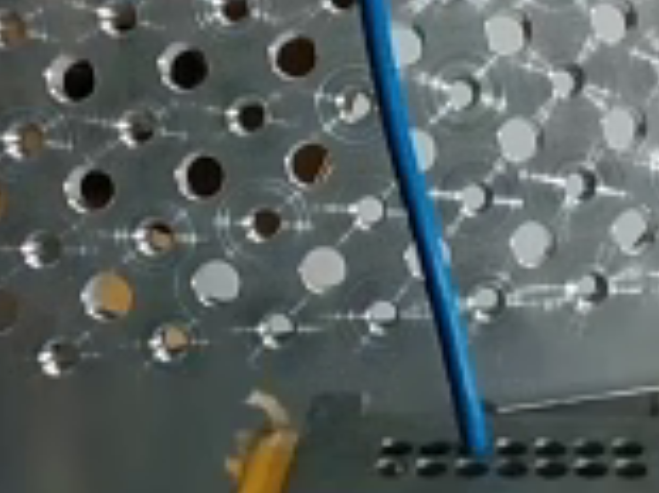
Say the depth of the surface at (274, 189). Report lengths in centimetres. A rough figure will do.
24 cm.
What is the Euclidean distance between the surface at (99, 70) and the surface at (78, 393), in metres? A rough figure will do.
0.06 m.
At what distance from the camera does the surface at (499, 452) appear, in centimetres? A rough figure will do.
12 cm.
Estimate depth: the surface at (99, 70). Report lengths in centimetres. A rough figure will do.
24 cm.
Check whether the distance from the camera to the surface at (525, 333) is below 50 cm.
Yes.
